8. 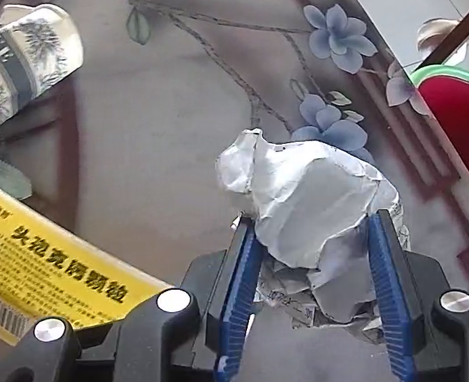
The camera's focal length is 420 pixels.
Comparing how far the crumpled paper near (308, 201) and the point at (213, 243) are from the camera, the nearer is the crumpled paper near (308, 201).
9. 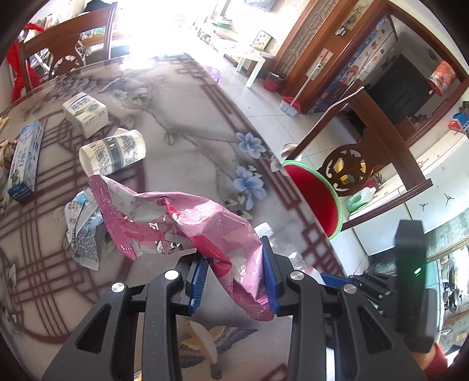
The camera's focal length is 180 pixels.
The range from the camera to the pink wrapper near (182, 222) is 0.092 m.
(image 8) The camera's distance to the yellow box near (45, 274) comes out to 0.165 m.
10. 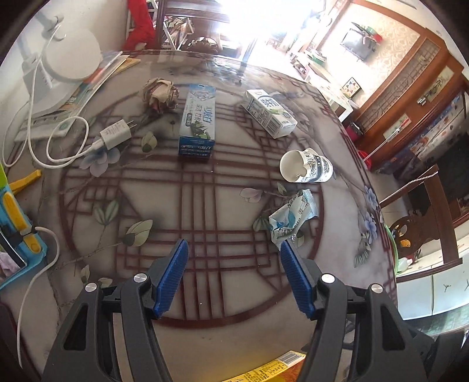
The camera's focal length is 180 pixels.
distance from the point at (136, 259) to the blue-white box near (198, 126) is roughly 0.183 m
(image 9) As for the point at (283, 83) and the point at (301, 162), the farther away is the point at (283, 83).
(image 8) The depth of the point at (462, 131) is 0.484 m.
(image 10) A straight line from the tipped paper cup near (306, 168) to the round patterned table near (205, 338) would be 0.259 m long.
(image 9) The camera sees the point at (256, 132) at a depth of 0.353 m.
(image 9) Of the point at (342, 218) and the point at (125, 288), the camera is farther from the point at (342, 218).
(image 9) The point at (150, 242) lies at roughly 0.103 m from the camera.
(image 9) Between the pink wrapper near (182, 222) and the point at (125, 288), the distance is 0.046 m.
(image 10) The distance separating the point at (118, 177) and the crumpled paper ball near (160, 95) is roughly 0.133 m.
